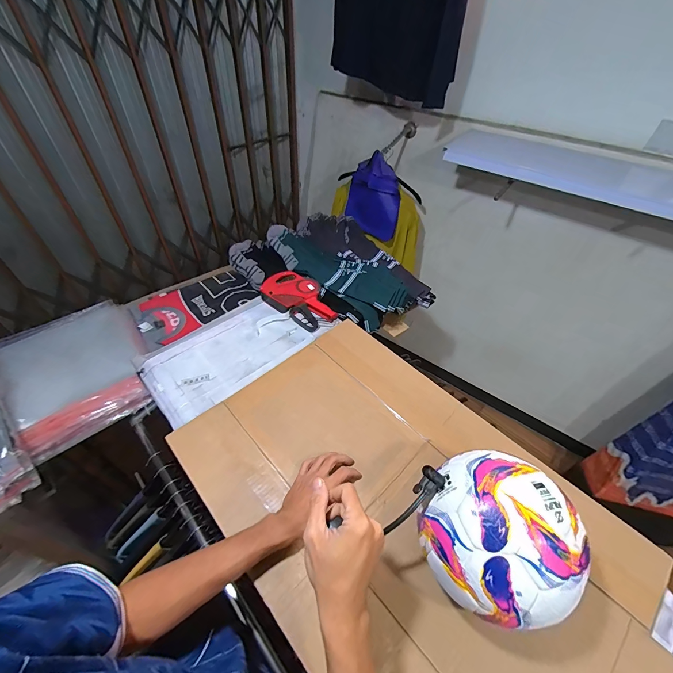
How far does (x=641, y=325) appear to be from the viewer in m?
1.38

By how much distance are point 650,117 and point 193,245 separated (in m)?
2.18

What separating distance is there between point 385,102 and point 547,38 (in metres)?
0.68

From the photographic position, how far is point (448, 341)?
6.722ft

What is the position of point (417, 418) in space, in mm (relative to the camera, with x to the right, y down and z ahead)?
(176, 177, 710)

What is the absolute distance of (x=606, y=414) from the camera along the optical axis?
158.0cm

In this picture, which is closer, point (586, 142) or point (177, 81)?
point (586, 142)

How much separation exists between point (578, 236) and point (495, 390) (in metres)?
0.92

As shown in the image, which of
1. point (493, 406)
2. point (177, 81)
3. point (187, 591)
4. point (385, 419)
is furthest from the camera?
point (493, 406)

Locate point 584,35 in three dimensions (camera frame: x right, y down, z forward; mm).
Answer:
(886, -1073, 1173)

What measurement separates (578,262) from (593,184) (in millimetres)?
314

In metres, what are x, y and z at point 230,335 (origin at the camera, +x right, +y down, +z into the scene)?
(-0.278, -0.004, 0.860)

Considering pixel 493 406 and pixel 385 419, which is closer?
pixel 385 419

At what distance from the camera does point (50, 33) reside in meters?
1.27

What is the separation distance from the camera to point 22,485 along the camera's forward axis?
1.723 feet

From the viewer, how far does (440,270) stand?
1888 millimetres

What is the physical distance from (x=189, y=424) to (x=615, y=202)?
167.6cm

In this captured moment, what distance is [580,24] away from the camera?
1163 mm

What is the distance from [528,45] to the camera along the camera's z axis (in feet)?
4.13

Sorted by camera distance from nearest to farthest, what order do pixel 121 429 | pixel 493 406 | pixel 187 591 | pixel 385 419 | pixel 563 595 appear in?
1. pixel 563 595
2. pixel 187 591
3. pixel 385 419
4. pixel 121 429
5. pixel 493 406

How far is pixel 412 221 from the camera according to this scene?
1.51 meters

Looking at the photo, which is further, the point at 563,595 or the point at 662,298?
the point at 662,298

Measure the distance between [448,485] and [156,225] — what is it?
2137 mm
